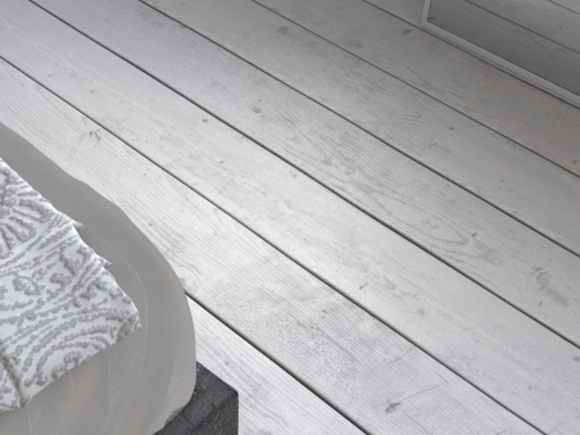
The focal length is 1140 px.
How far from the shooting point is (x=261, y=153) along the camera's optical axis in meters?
2.07

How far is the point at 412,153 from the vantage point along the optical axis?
2092 millimetres

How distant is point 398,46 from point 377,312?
74 cm

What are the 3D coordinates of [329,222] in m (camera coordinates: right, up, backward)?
(0.07, -0.01, -1.95)

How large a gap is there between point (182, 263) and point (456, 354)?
46 centimetres

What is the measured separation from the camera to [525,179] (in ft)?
6.73

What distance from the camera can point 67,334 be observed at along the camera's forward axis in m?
1.03

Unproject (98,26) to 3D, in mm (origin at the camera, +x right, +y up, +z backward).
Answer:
(-404, 401, -2354)

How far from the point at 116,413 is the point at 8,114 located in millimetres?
1124

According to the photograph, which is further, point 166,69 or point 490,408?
point 166,69

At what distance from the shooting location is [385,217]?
1963 mm

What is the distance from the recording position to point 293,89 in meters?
2.23

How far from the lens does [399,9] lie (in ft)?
8.02

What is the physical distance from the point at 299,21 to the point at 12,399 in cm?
154

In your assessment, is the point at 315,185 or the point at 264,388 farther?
the point at 315,185

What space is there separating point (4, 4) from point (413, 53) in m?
0.88

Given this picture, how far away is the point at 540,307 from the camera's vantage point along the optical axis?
1.83 metres

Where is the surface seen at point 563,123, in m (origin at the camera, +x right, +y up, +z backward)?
(0.52, 0.18, -2.17)

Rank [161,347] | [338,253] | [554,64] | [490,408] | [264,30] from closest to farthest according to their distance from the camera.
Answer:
[161,347] → [490,408] → [338,253] → [554,64] → [264,30]

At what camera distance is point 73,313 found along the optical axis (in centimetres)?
104

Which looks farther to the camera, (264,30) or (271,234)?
(264,30)

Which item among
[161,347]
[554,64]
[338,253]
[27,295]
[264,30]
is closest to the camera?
[27,295]

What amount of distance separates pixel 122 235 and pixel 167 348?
12 centimetres
